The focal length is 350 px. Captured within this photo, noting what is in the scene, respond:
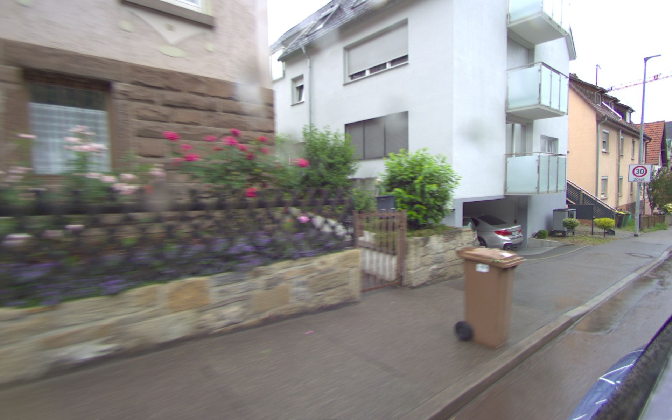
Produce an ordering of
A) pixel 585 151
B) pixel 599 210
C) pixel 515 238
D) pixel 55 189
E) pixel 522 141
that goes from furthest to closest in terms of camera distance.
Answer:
1. pixel 585 151
2. pixel 599 210
3. pixel 522 141
4. pixel 515 238
5. pixel 55 189

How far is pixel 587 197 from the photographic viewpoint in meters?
17.1

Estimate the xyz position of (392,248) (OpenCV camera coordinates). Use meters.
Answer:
(0.93, 0.63, 5.33)

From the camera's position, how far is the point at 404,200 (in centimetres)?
611

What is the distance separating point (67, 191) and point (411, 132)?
31.0 feet

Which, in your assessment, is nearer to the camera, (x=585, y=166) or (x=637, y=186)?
(x=585, y=166)

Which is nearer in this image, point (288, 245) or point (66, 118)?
point (288, 245)

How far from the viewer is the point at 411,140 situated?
10.8 metres

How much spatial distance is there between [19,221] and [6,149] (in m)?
1.88

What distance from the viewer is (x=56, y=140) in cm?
419

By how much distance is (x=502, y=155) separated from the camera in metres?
11.8

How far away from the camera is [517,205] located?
14184 millimetres

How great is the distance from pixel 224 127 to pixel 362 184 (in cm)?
327

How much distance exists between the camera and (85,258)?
301cm

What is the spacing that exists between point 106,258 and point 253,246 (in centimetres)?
132

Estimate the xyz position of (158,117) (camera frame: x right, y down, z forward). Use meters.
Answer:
(-2.37, -1.17, 4.76)

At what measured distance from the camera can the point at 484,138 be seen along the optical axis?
35.9 feet

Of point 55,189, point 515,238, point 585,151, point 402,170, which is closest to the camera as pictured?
point 55,189

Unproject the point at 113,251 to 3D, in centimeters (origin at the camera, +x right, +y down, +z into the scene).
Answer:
(-221, 44, 353)

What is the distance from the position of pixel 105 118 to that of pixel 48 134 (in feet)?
2.09

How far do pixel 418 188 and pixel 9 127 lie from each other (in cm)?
540

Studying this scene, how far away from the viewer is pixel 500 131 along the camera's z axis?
11549 mm
